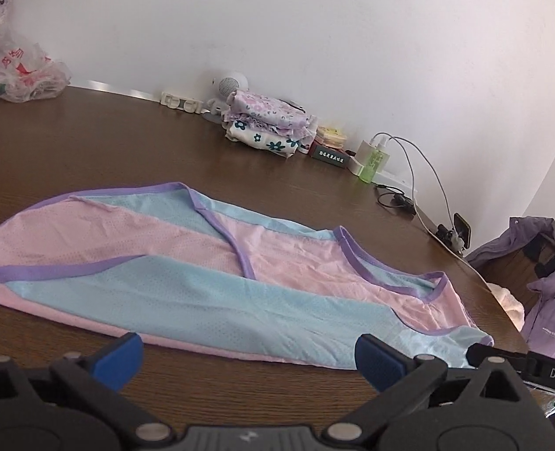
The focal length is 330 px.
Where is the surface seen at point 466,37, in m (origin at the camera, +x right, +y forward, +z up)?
(0.582, 0.745, 0.585)

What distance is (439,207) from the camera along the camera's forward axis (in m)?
1.071

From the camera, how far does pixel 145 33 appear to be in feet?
2.136

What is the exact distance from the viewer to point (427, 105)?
2.834 feet

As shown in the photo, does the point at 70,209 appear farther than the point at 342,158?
No

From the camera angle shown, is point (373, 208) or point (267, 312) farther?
point (373, 208)

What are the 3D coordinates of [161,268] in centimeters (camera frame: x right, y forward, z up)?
(-9.3, 24.8, -3.4)

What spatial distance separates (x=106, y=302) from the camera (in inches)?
8.06

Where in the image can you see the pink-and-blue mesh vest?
(206,275)

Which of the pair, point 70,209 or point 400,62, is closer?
point 70,209

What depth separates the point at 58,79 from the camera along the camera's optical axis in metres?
0.547

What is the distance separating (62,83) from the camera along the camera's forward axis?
55.4 centimetres

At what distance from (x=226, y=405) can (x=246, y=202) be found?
0.947 feet

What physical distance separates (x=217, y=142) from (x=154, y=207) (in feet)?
1.018

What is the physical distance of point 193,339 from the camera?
210 millimetres

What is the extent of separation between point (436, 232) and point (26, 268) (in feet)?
2.463

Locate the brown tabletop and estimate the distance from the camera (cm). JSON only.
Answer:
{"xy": [31, 153], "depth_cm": 32.9}

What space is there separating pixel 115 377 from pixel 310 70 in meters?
0.833

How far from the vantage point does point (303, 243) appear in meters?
0.391
